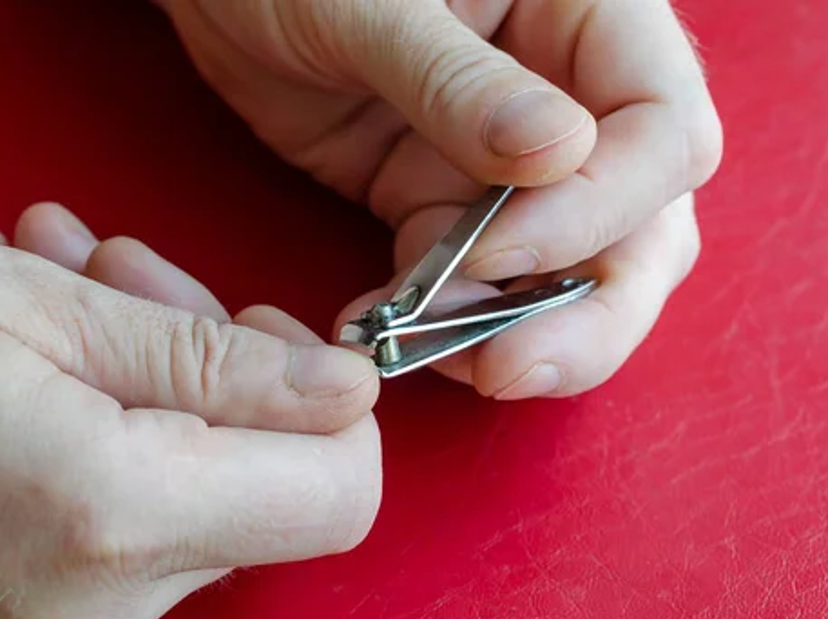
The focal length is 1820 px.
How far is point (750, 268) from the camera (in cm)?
42.2
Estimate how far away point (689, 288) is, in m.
0.419
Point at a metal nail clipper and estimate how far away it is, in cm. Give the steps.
Location: (459, 326)
Edge pixels: (350, 344), (593, 279)
Span in pixels = √((593 - 350)² + (344 - 279)²) = 252 px
Real span ≈ 5.0 cm
Depth = focal length · real span / span in pixels = 1820 · 5.0 / 252 = 36.1 cm
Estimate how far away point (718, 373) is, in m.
0.402
